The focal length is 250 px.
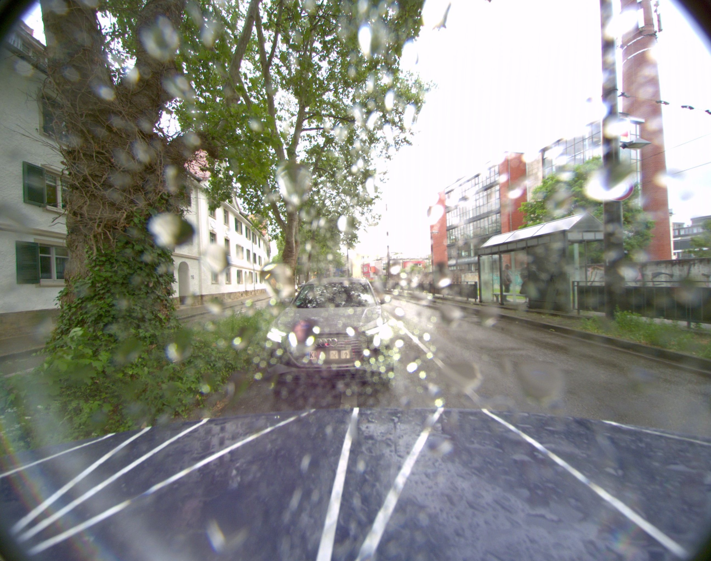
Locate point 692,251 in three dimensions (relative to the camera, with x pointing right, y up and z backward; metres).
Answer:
(43.33, 4.11, -32.23)

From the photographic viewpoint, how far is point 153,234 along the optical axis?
324 centimetres

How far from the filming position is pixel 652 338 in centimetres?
464

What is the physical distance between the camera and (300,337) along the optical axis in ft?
10.7

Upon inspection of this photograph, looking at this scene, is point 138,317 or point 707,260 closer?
point 138,317

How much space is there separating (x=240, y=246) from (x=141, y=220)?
29492 mm

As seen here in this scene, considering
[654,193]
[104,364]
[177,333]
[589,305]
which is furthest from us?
[654,193]

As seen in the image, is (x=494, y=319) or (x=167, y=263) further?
(x=494, y=319)

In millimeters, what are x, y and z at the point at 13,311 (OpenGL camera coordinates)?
(-11927, -979, -8675)

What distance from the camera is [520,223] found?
33500mm

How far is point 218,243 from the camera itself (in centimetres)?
2315

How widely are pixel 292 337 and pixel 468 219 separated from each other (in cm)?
4307

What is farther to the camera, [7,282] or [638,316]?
[7,282]

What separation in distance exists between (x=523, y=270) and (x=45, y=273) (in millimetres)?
19355

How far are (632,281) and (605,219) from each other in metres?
12.3

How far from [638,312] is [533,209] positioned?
26598mm

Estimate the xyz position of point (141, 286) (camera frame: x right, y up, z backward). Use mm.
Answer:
(-2693, -45, -3129)

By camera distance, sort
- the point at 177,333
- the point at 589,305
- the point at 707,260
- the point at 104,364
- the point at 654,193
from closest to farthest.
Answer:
the point at 104,364 → the point at 177,333 → the point at 589,305 → the point at 707,260 → the point at 654,193

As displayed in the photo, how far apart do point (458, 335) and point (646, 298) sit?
13.9ft

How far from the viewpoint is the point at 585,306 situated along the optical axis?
713 cm

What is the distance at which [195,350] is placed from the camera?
3704mm

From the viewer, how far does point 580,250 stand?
7.71 metres

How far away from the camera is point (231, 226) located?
26.5 meters
